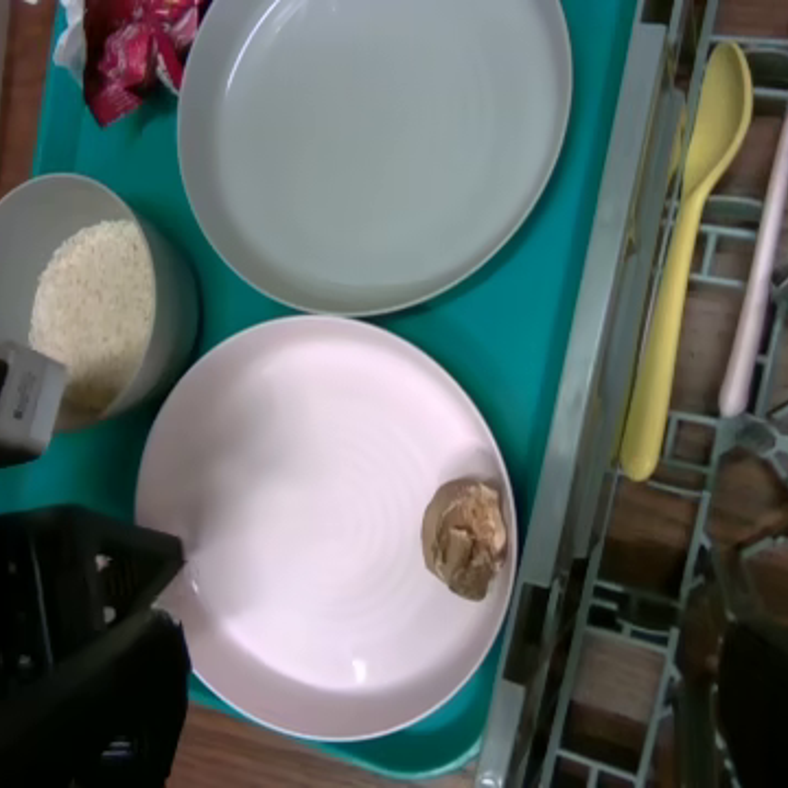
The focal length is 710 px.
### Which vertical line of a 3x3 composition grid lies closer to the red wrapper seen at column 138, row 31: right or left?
left

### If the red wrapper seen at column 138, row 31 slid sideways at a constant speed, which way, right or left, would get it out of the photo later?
right

